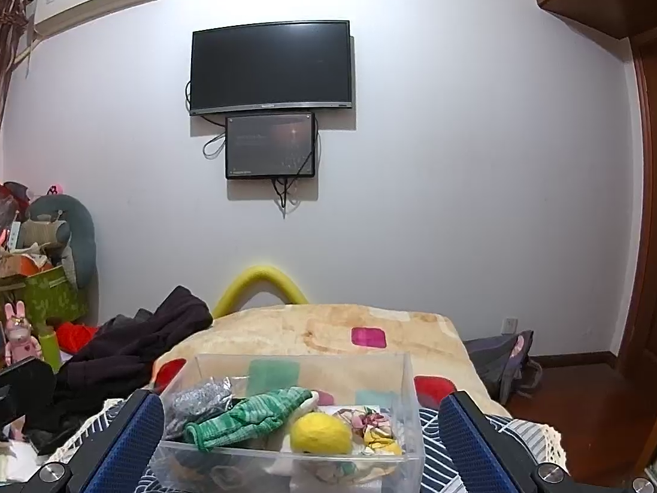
Prompt: At which pixel can you see the beige blanket, and how far away, in inches? It may not be in the frame, in which case answer "null".
Response: (309, 332), 35in

